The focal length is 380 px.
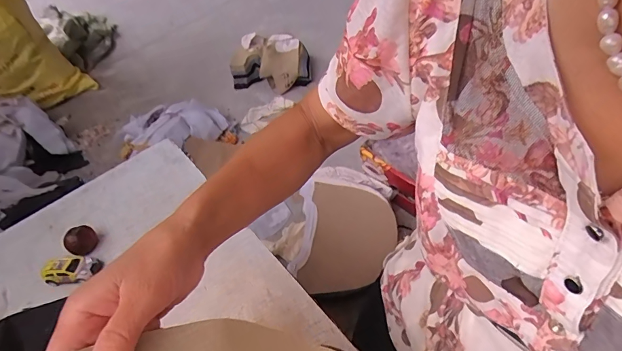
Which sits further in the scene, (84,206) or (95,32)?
(95,32)

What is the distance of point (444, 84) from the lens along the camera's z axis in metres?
0.245

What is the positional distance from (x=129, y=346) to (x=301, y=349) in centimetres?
12.1

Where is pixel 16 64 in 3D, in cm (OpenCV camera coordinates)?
(-103.8, -38.9, 135.2)

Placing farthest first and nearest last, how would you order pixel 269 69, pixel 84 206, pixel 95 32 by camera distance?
pixel 95 32
pixel 269 69
pixel 84 206

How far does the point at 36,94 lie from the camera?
1.412 m

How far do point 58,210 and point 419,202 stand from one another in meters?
0.499

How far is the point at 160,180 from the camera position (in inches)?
21.37

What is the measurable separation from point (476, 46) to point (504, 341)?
26.3 cm

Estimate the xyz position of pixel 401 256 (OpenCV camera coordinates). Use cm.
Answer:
(11.4, 10.1, 48.3)

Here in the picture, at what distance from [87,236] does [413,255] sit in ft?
1.306

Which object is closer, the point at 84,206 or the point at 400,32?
the point at 400,32

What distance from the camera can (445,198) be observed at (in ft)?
0.874

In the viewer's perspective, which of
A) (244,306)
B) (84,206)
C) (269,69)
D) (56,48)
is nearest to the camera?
(244,306)

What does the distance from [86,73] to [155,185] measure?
133.7 cm

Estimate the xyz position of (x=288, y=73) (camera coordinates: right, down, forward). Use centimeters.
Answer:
(-7.7, -34.2, 129.0)

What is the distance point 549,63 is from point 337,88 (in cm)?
16.6

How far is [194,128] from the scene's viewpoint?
1137 millimetres

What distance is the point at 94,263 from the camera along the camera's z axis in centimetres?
45.2

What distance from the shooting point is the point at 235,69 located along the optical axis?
1348mm

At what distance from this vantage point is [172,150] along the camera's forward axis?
0.589m

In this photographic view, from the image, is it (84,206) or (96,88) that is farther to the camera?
(96,88)

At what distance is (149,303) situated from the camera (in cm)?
21.9
